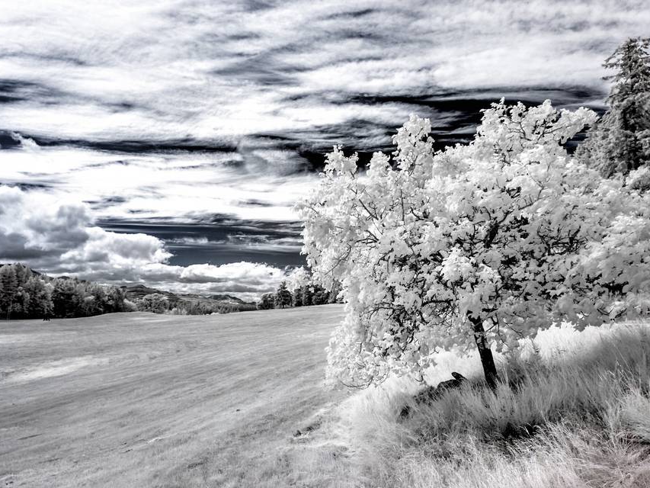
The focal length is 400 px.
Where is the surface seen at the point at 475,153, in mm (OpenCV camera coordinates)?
(3601, -2171, 9798)

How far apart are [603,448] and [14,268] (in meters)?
96.1

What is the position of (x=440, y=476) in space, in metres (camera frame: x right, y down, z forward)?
(2.06, 4.13, 7.23)

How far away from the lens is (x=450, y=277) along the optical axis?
7.14 m

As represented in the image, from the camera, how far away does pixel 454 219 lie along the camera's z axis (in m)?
8.69

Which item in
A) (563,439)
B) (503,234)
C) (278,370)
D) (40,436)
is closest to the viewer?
(563,439)

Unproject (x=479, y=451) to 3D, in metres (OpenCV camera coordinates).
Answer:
(2.83, 3.80, 7.47)

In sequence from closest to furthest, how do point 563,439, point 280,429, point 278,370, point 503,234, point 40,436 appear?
1. point 563,439
2. point 503,234
3. point 280,429
4. point 40,436
5. point 278,370

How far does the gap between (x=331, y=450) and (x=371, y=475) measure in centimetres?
171

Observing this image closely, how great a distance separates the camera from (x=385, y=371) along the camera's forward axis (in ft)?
32.2

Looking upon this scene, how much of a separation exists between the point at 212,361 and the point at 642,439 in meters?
24.0

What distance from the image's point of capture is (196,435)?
12.2 m

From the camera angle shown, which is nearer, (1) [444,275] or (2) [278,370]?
(1) [444,275]

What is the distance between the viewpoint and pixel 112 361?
28.5m

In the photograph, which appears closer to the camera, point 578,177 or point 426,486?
point 426,486

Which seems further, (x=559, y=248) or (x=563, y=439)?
(x=559, y=248)

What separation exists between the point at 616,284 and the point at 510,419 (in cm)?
359

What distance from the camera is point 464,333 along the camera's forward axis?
8696 mm

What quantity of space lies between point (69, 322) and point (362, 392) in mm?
50841

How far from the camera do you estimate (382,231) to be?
27.8 ft

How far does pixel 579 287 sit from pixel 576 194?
1995 millimetres

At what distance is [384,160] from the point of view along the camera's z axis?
30.9ft

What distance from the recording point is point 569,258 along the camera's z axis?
25.4ft
